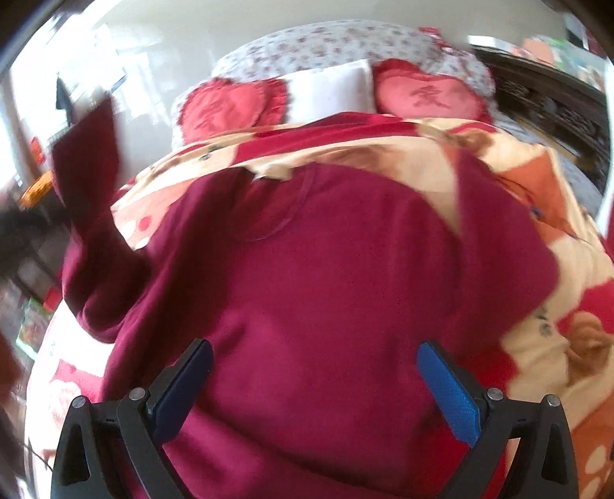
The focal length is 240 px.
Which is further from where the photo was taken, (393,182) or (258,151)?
(258,151)

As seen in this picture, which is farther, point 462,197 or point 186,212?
point 186,212

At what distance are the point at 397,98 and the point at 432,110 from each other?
0.405ft

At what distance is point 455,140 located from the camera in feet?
1.249

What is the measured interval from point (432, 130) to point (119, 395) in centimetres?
58.3

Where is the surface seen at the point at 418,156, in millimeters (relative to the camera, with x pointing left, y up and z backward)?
(-143, 124, -279)

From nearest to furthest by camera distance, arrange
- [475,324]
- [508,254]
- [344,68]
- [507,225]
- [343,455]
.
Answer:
1. [343,455]
2. [475,324]
3. [508,254]
4. [507,225]
5. [344,68]

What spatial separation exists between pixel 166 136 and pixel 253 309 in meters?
1.419

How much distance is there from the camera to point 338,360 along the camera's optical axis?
0.162m

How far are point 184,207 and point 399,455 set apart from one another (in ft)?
1.033

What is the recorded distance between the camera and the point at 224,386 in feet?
0.536

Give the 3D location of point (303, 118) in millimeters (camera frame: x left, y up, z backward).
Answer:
(12, 391, -655)

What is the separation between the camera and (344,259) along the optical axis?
0.208 m

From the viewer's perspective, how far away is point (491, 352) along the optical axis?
142 millimetres

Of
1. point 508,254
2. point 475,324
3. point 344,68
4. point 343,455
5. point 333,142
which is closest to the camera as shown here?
point 343,455

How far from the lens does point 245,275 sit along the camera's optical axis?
0.229m

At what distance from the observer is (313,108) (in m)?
0.648

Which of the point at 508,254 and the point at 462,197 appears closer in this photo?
the point at 508,254

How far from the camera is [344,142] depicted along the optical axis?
33.9 centimetres

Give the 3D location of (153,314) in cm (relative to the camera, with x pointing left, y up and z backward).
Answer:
(14.6, -5.8, -19.4)

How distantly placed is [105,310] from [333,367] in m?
0.270

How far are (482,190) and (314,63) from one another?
0.783 m

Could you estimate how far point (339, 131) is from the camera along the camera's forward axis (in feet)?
1.162
